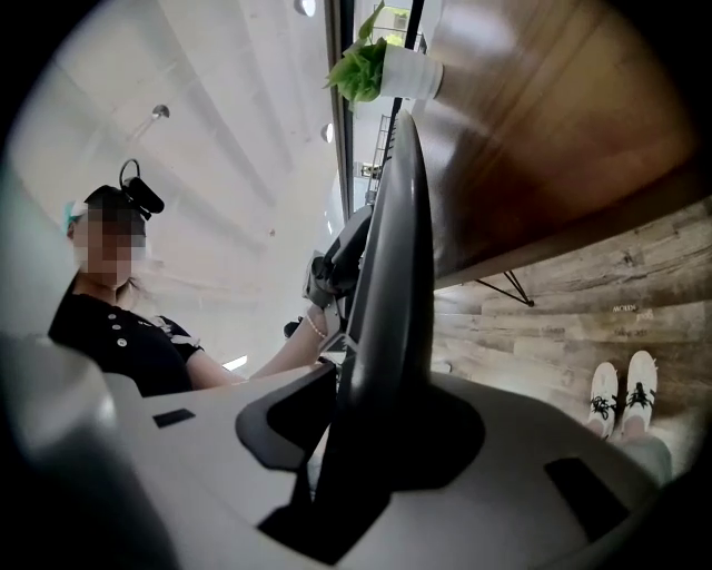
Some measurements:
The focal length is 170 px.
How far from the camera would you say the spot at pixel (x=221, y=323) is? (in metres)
approximately 2.78 m
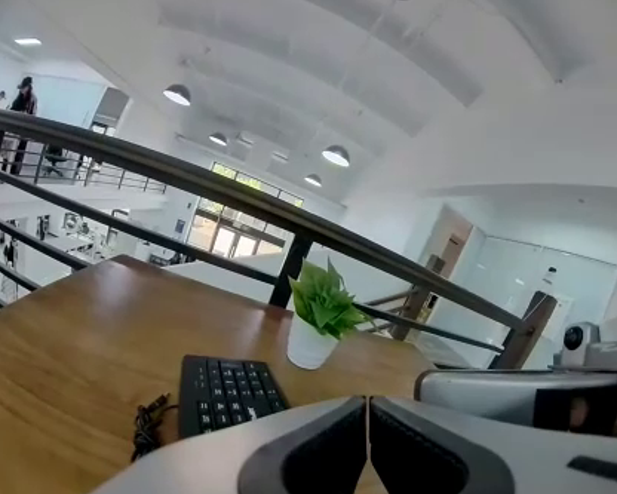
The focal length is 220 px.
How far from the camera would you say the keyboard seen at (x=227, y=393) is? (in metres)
approximately 0.26 m
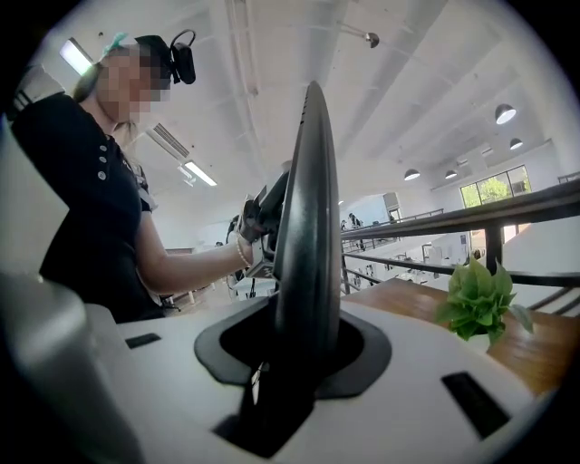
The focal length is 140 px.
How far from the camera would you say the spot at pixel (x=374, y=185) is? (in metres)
approximately 4.52 m
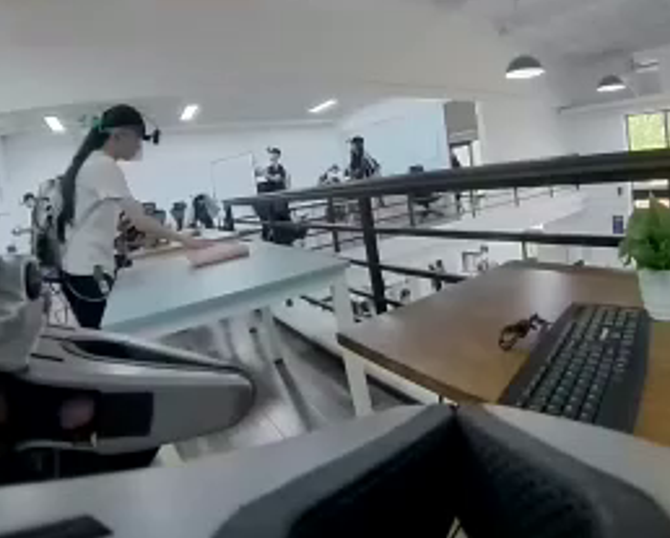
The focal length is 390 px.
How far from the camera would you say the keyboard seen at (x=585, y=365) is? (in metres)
approximately 0.44 m
